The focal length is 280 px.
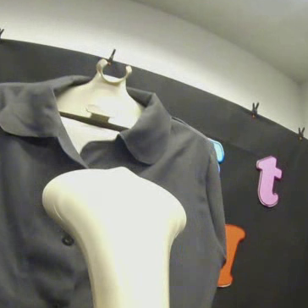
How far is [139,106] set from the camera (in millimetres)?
487

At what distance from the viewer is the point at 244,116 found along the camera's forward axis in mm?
1510

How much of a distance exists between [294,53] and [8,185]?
3.065 meters

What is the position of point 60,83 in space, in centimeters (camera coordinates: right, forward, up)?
(-14.4, 41.5, 13.5)

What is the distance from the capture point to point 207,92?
1.477 metres

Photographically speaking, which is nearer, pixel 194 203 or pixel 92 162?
pixel 92 162

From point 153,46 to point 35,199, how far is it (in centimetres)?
230.2

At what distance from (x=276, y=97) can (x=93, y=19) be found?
1.960 meters

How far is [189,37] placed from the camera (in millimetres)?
2516

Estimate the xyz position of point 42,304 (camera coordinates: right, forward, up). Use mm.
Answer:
(-136, 268, -203)

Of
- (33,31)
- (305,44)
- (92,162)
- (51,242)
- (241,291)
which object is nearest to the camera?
(51,242)

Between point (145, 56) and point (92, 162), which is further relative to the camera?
point (145, 56)

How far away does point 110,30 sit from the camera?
220.9cm

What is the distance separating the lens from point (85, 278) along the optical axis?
30.2 centimetres

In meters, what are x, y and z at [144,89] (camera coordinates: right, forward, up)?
(-0.042, 1.314, 0.364)

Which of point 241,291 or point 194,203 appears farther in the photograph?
point 241,291

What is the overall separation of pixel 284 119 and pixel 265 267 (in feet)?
6.208

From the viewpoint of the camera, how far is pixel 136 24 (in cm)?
234.6

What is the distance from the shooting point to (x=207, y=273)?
359mm

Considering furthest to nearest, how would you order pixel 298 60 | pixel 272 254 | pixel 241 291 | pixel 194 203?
pixel 298 60
pixel 272 254
pixel 241 291
pixel 194 203

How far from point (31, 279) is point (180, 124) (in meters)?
0.367

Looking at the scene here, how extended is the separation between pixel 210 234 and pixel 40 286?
258mm

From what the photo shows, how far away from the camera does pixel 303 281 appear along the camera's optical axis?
1249 mm
